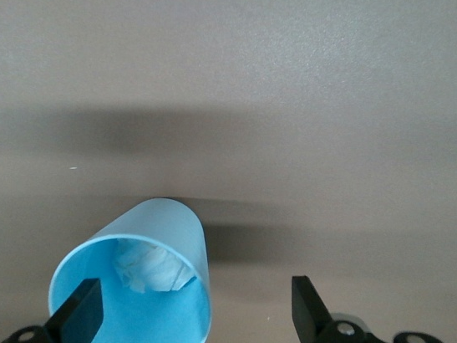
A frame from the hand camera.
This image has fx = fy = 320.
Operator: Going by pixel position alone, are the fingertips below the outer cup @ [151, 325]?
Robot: No.
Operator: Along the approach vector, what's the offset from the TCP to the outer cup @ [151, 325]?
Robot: Looks like 1.3 centimeters.
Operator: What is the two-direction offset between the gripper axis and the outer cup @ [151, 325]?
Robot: The gripper should go 2.7 centimeters to the left and 3.3 centimeters down.
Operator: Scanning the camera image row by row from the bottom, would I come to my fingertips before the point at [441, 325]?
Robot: No.
